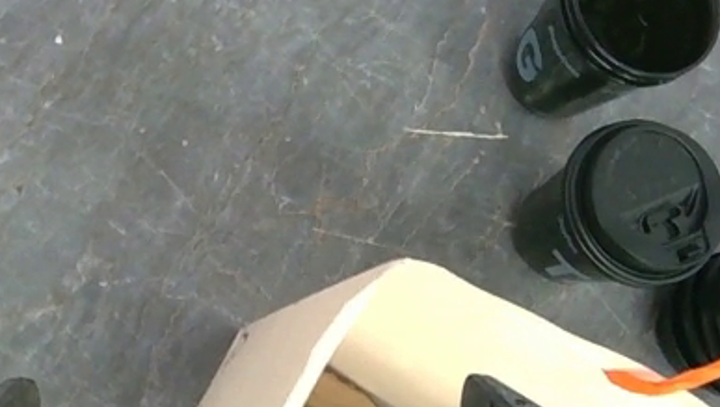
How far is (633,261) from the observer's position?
0.427 metres

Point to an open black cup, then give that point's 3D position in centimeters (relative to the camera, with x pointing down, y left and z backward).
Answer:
[626,19], at (-11.0, -15.8, -52.4)

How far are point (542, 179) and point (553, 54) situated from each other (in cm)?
9.2

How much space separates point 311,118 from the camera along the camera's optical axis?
0.505 metres

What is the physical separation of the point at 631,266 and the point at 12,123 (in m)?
0.349

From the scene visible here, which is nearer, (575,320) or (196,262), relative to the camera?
(196,262)

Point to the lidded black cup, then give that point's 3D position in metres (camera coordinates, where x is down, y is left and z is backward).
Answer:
[626,203], at (0.001, -0.135, -0.437)

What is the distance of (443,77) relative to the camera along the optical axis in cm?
53.8

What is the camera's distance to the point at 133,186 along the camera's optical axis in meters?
0.463

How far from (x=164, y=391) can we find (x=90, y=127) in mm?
161

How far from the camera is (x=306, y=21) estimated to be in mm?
519

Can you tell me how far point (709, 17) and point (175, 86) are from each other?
11.85 inches

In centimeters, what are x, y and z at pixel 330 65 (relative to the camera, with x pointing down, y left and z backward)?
(-8.5, 2.0, -51.7)

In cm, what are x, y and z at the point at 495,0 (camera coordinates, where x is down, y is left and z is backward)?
(-13.2, -8.7, -56.2)

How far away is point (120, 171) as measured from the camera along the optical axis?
462 mm

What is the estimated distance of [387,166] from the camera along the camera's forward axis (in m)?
0.512

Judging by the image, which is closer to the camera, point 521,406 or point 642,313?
point 521,406

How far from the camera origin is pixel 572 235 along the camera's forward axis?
1.441 feet

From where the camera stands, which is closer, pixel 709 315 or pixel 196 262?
pixel 196 262
